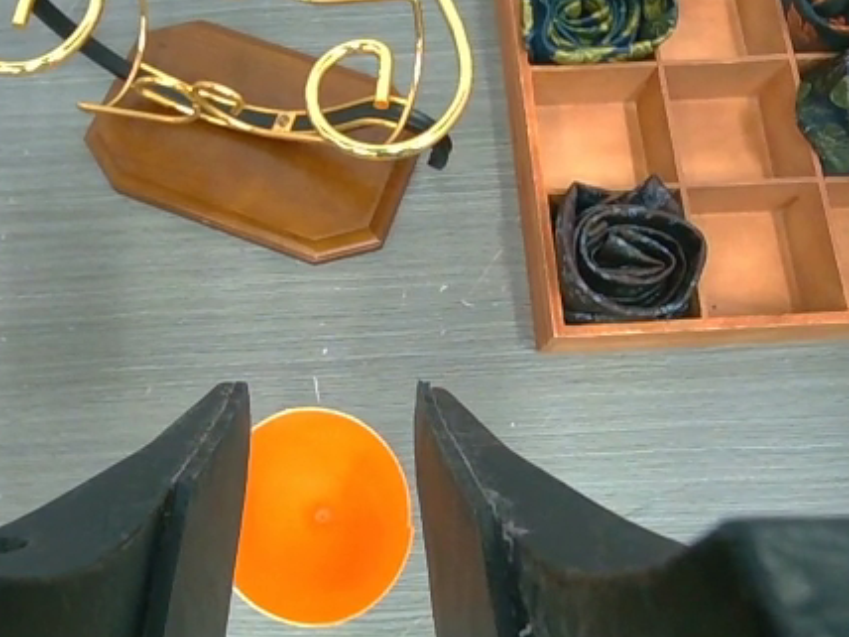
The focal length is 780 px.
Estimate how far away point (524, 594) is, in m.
0.062
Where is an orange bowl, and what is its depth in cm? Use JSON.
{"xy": [326, 522], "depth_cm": 39.7}
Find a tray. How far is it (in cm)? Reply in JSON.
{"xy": [816, 258], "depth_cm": 46.9}
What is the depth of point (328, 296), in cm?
50.4
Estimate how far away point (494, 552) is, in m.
0.074
